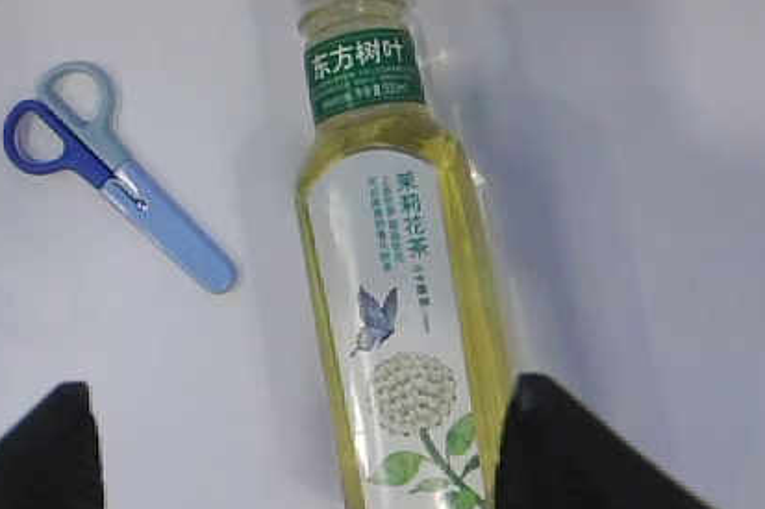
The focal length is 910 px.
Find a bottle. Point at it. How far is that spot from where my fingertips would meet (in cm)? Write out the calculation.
Where the fingertips would meet: pixel (295, 403), depth ~ 12.1 cm
Bottle: pixel (393, 224), depth ~ 29.0 cm
Ahead = object depth - fingertip depth = 29.0 - 12.1 = 16.9 cm
Right of the fingertips ~ 3.0 cm
Down from the fingertips ~ -2.2 cm
Distance = sqrt(ahead**2 + right**2 + down**2) = sqrt(16.9**2 + 3.0**2 + (-2.2)**2) = 17.3 cm
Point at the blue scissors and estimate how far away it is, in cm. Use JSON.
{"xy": [97, 154], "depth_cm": 37.9}
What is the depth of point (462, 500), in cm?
27.5
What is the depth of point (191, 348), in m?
0.366
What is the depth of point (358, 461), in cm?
28.7
